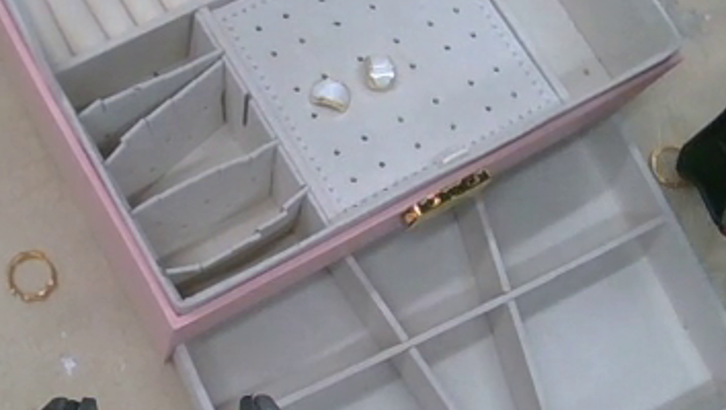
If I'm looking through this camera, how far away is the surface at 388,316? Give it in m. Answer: 0.356 m
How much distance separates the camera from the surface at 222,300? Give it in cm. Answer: 29.5 cm
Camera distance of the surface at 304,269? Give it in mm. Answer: 322 mm
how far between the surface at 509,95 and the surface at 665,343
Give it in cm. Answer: 14.3 cm
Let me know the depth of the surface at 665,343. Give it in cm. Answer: 41.3 cm
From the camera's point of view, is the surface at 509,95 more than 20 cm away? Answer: yes
